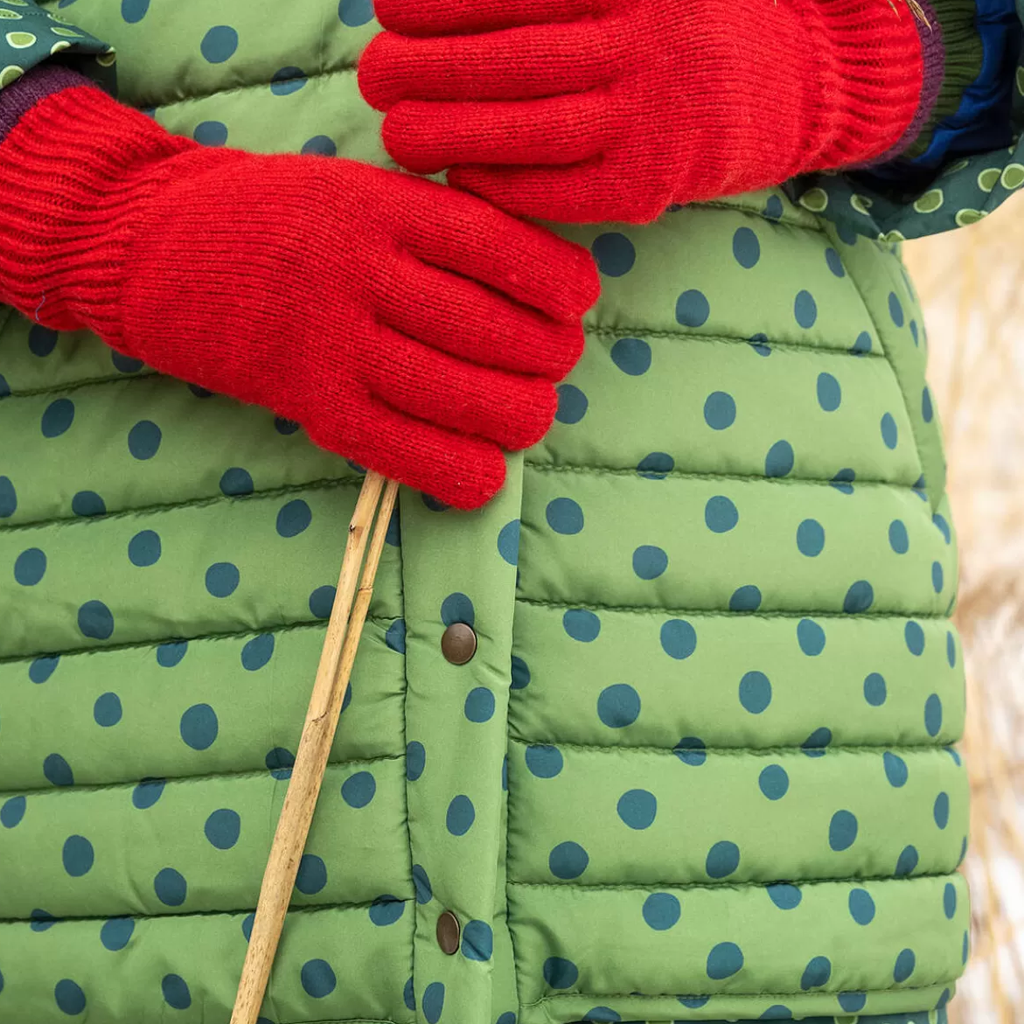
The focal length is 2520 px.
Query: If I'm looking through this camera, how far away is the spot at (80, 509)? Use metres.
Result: 0.910
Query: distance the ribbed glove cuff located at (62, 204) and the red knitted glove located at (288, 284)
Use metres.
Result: 0.095
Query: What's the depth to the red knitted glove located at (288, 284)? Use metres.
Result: 0.841
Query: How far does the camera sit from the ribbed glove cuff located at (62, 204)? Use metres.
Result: 0.883
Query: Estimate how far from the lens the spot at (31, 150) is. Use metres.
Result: 0.889
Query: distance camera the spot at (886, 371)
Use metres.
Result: 0.960
